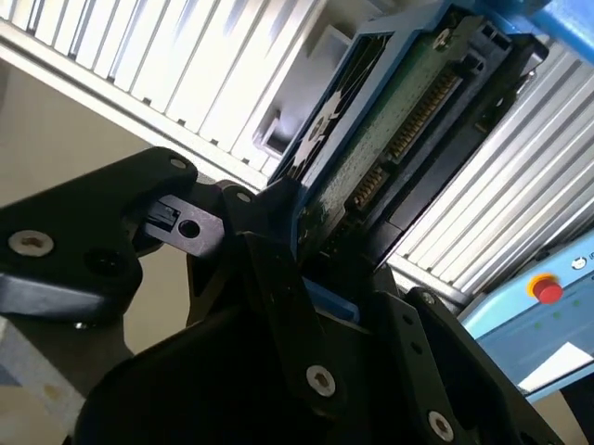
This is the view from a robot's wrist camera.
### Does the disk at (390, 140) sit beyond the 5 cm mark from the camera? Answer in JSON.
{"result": true}

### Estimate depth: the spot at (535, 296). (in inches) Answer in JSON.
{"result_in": 17.7}

